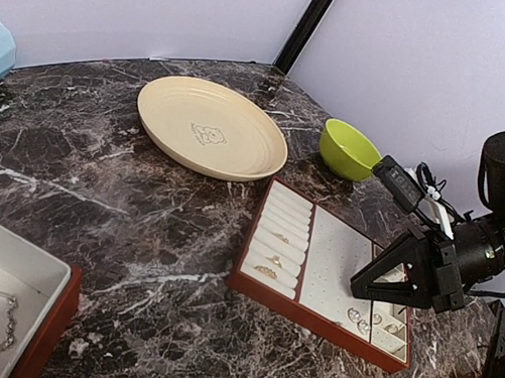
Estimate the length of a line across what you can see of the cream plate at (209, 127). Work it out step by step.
True span: about 19.5 cm
Edge pixels: (139, 93), (283, 165)
Apparent span = sqrt((283 - 139)^2 + (165 - 93)^2) = 161 px
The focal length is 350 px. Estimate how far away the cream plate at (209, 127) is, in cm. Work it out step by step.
Distance from the camera = focal length * true span / apparent span = 350 * 19.5 / 161 = 42.4 cm
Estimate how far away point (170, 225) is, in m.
0.322
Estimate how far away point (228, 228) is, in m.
0.348
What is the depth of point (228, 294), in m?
0.301
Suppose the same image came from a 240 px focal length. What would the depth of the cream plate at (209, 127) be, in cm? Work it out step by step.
Distance from the camera = focal length * true span / apparent span = 240 * 19.5 / 161 = 29.1 cm
